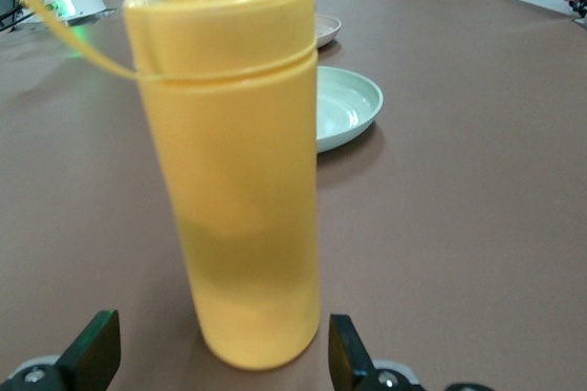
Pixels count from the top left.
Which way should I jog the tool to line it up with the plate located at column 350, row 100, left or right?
Right
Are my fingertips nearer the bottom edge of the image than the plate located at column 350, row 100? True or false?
True
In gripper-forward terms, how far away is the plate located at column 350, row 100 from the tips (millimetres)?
273 millimetres
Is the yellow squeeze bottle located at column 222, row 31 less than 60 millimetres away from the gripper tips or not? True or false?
False
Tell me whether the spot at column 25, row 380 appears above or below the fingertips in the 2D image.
Below
